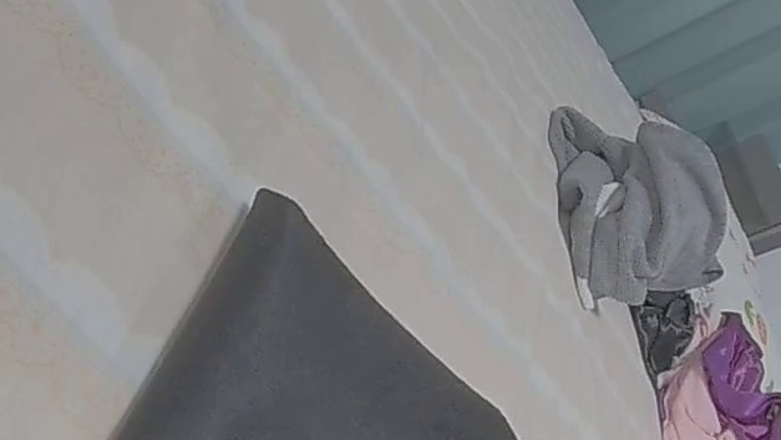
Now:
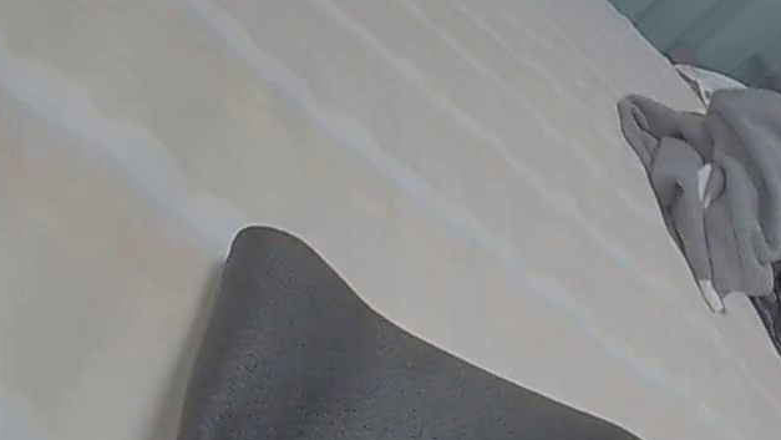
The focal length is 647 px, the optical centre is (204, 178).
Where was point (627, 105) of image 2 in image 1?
[559, 115]
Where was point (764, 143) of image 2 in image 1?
[671, 176]
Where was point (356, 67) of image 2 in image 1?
out of view
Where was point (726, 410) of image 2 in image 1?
[565, 387]
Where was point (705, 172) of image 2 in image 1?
[611, 188]
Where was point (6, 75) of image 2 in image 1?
out of view
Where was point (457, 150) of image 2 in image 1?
[362, 86]
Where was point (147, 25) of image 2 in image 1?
out of view
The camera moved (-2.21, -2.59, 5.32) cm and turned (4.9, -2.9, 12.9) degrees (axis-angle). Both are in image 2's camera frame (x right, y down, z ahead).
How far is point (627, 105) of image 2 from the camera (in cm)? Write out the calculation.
Match in image 1: (559, 115)
Lens distortion: too large to triangulate
Estimated depth ≈ 51.1 cm
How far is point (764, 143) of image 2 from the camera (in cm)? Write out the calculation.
Match in image 1: (671, 176)
Lens distortion: too large to triangulate
Estimated depth ≈ 40.4 cm
